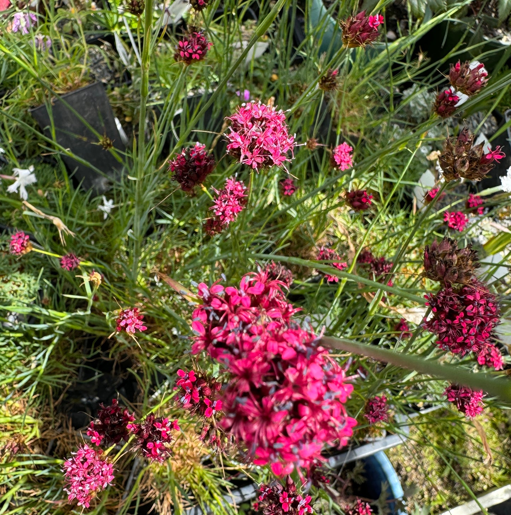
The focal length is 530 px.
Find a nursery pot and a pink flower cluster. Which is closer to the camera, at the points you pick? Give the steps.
Nursery pot: pixel (82, 135), depth ≈ 44.7 cm
Pink flower cluster: pixel (272, 374), depth ≈ 21.2 cm
Comparison: 21.2 < 44.7
Closer to the camera: pink flower cluster
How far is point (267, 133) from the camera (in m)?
0.296
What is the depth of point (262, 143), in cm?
29.6
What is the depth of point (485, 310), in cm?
27.5
